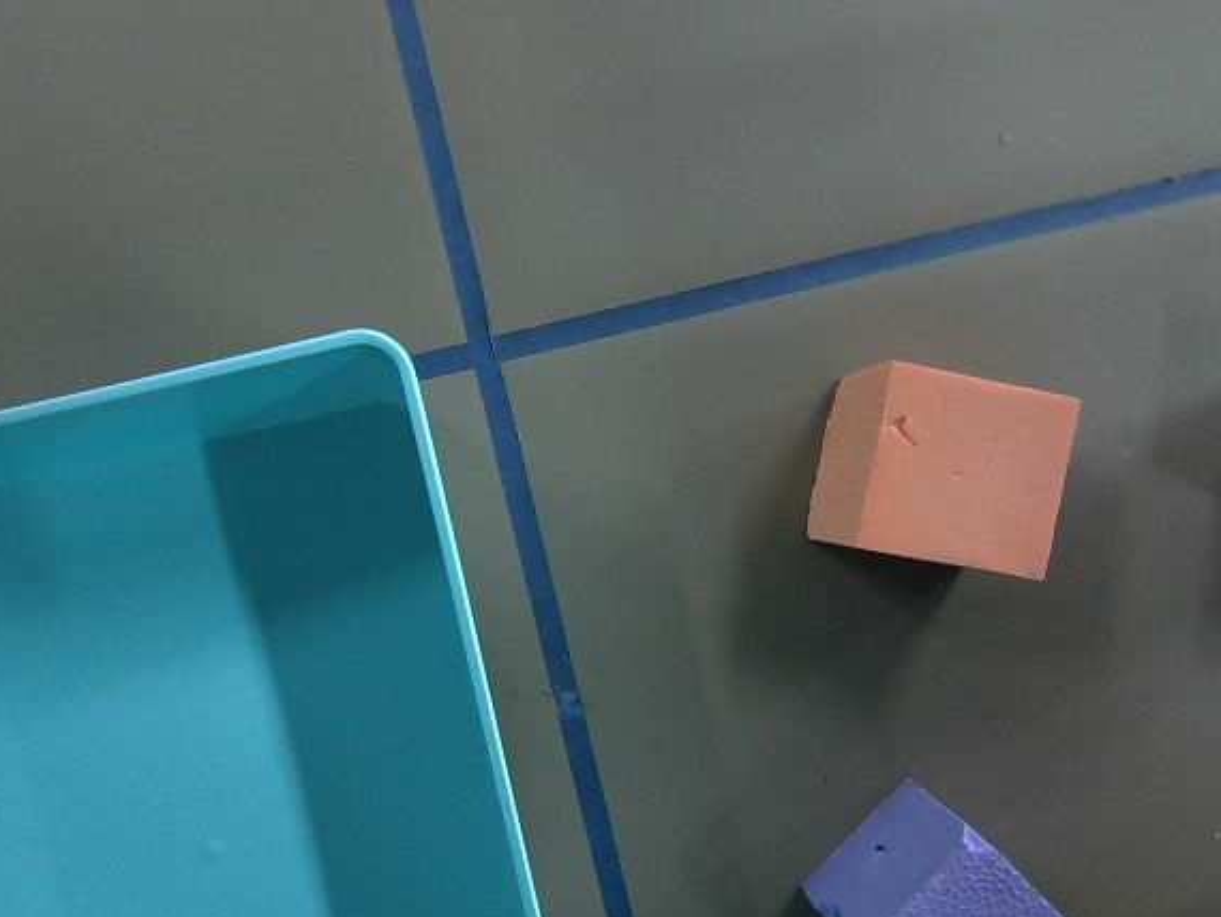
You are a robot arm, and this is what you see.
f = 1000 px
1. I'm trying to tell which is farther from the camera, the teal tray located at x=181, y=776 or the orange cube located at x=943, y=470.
That would be the teal tray.
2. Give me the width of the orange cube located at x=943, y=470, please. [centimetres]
Somewhere near 7.9 cm.
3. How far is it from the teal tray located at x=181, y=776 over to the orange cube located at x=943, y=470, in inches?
Around 11.4 in, point to point.
